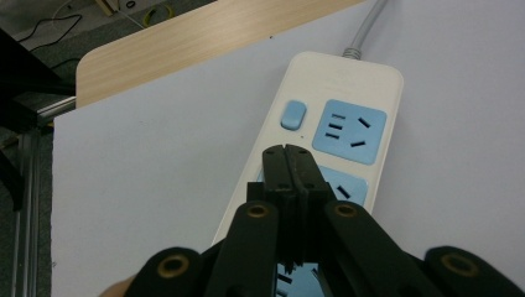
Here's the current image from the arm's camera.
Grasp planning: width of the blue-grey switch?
0.5 inches.
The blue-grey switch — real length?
0.7 inches.
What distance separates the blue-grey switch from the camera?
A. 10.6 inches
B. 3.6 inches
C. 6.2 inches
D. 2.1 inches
C
